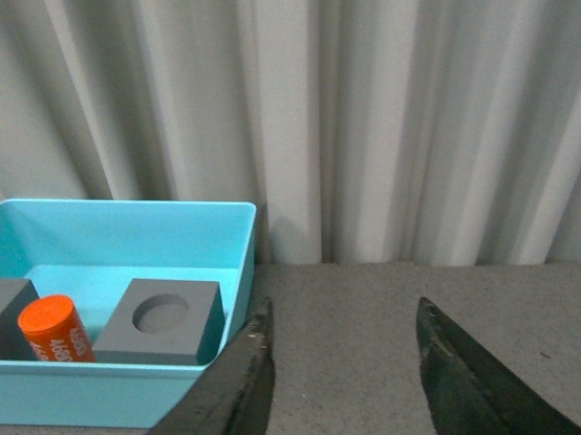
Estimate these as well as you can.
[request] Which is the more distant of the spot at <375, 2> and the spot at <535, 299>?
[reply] the spot at <535, 299>
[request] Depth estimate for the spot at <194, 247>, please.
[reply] 547 millimeters
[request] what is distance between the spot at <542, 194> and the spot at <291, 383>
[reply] 377 millimeters
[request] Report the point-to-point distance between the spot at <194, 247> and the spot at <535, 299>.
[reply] 436 millimeters
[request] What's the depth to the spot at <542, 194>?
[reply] 504 millimeters
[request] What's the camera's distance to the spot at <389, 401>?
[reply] 394 millimeters
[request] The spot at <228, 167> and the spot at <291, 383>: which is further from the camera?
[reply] the spot at <228, 167>
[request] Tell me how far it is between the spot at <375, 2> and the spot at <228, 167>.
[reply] 249 millimeters
